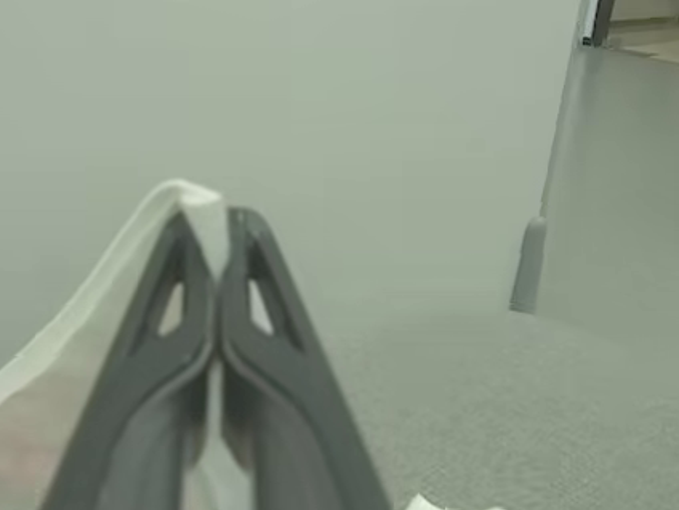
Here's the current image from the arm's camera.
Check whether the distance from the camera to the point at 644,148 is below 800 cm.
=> Yes
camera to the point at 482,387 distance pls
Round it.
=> About 53 cm
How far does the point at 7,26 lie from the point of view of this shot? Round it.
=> About 57 cm
